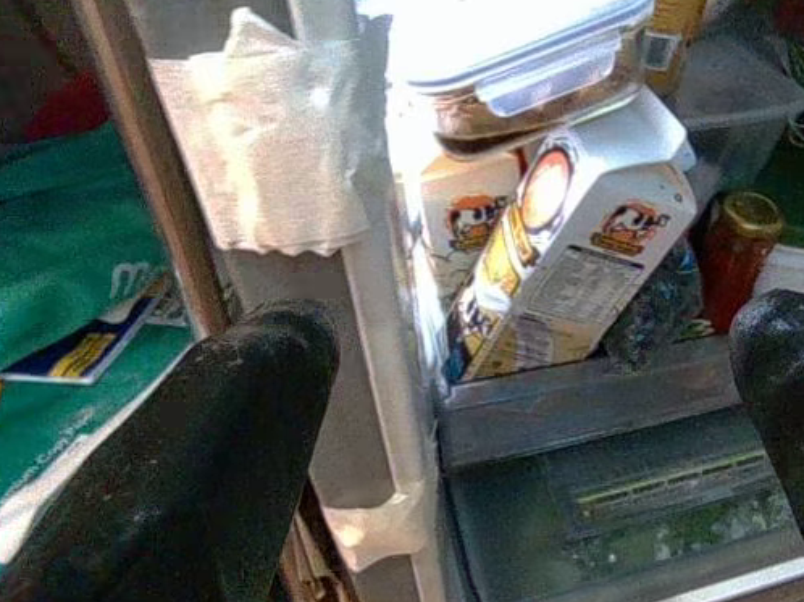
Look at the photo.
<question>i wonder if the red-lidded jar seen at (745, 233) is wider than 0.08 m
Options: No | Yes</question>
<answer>No</answer>
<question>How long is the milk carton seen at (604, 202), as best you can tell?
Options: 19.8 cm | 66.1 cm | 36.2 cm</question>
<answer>19.8 cm</answer>
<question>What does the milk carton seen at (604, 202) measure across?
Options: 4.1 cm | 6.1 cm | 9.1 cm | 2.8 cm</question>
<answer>9.1 cm</answer>
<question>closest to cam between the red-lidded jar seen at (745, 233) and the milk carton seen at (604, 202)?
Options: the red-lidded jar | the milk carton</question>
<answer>the milk carton</answer>
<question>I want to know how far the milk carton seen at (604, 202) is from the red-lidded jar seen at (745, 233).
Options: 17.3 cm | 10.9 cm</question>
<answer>10.9 cm</answer>
